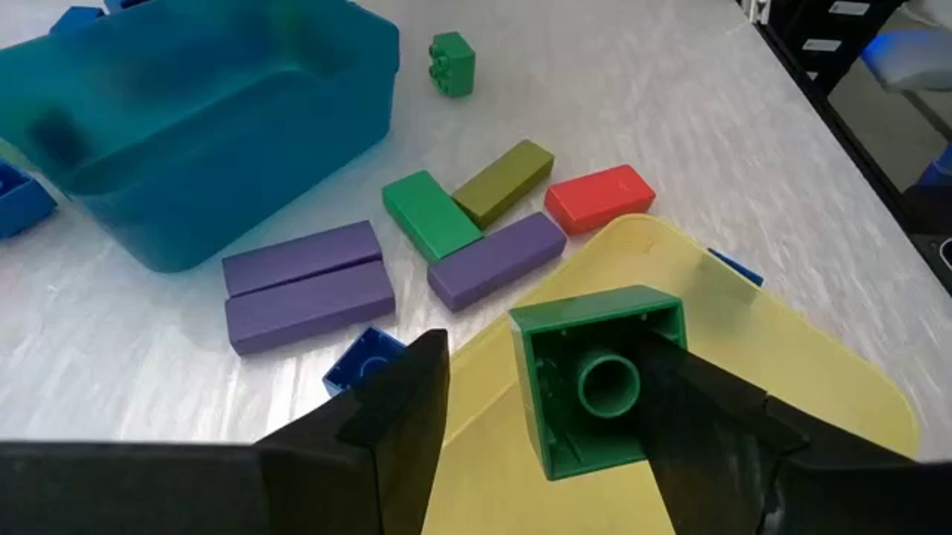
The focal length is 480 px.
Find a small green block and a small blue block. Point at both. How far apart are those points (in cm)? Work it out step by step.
Small green block: pixel (487, 195), depth ≈ 27.8 cm
Small blue block: pixel (375, 348), depth ≈ 20.9 cm
Difference in the image plane ≈ 9.2 cm
Depth difference = 27.8 − 20.9 = 6.9 cm
Straight-line distance = √(difference in the image plane² + depth difference²) = √(9.2² + 6.9²) = 11.5 cm
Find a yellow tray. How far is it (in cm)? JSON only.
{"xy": [494, 497], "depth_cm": 19.6}
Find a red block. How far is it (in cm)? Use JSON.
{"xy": [606, 193], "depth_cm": 28.5}
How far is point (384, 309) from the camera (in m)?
0.236
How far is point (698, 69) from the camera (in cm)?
40.9
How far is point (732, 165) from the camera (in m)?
0.336
